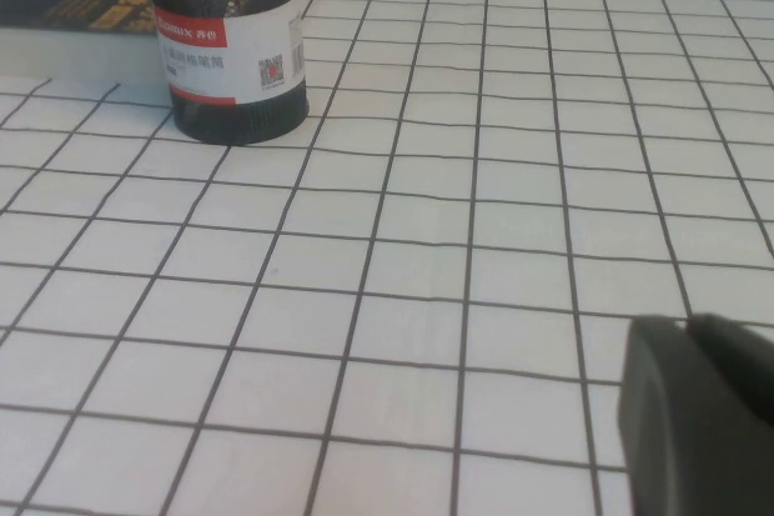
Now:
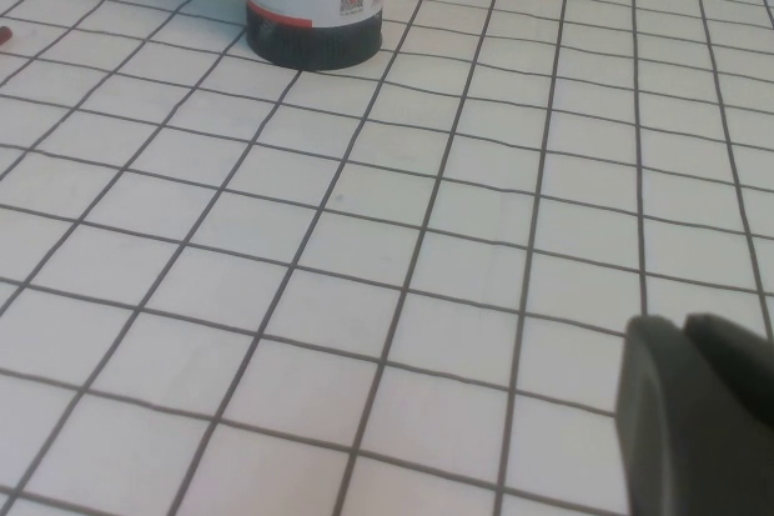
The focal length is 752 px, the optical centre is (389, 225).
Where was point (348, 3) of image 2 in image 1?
[269, 77]
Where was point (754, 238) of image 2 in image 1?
[681, 265]
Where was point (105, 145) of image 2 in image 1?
[35, 245]
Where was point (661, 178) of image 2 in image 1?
[587, 215]
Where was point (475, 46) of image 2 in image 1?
[400, 104]
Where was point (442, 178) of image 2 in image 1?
[376, 239]
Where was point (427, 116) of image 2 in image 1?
[357, 178]
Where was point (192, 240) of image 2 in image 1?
[129, 333]
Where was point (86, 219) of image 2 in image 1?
[20, 325]
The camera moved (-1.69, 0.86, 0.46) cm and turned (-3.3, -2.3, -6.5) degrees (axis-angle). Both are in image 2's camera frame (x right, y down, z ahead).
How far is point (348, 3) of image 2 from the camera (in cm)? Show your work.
Match in image 1: (269, 77)
Lens distortion: small
Corrected for the turn = (269, 77) rotated by (3.3, 2.3, 6.5) degrees = (318, 21)
Shift in x = 318 - 348 = -30 px
Pixels from centre = 318 - 389 = -71 px
Depth = (focal length * move right - pixels from centre * move ahead) / shift = (752 * (-1.69) - (-71) * 0.46) / (-30) = (-1270.88 - (-32.66)) / (-30) = -1238.22 / (-30) = 41.3 cm
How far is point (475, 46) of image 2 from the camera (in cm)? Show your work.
Match in image 1: (400, 104)
Lens distortion: small
Corrected for the turn = (400, 104) rotated by (3.3, 2.3, 6.5) degrees = (447, 63)
Shift in x = 447 - 475 = -28 px
Pixels from centre = 447 - 389 = 58 px
Depth = (focal length * move right - pixels from centre * move ahead) / shift = (752 * (-1.69) - 58 * 0.46) / (-28) = (-1270.88 - 26.68) / (-28) = -1297.56 / (-28) = 46.3 cm
